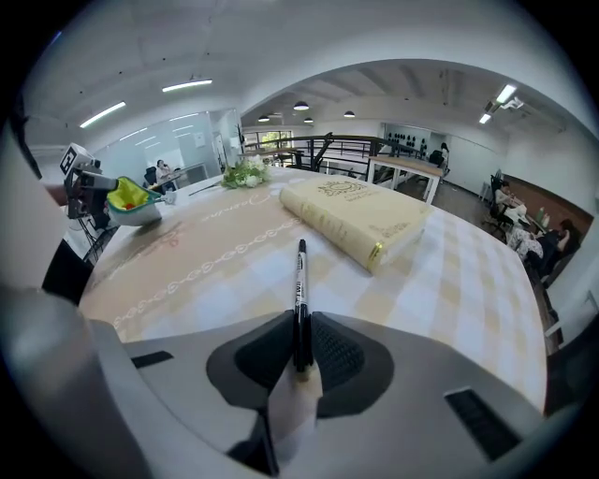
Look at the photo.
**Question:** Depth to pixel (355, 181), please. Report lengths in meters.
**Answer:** It's roughly 0.269 m from the lens.

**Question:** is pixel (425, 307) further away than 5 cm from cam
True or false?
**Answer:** True.

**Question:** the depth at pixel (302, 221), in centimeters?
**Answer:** 23.8 cm.

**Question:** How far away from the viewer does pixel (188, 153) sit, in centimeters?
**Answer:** Its depth is about 328.6 cm.

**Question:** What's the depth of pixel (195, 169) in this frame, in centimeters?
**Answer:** The depth is 345.8 cm.

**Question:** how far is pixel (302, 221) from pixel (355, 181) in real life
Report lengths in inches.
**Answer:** Estimated: 5.6 in.

